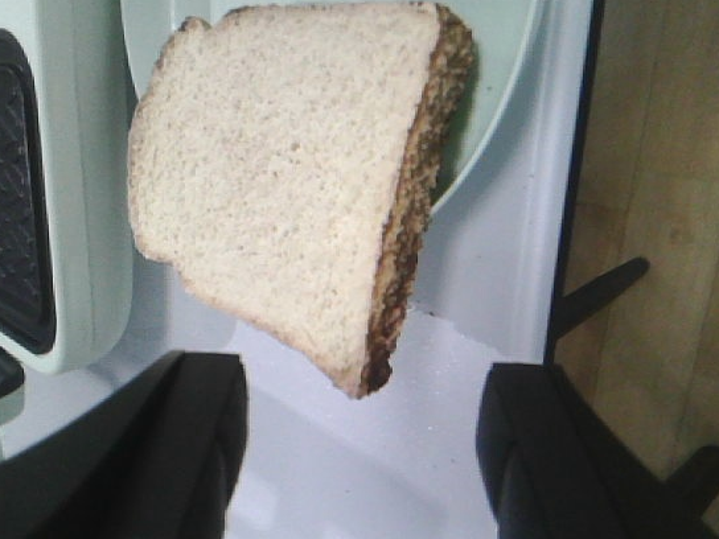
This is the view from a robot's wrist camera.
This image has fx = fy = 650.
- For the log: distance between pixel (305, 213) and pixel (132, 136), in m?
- 0.097 m
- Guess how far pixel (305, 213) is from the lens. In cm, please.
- 20.2 cm
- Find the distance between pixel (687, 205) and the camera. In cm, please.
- 88.6 cm
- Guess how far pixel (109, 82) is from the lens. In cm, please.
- 27.2 cm
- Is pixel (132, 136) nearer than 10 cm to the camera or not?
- Nope
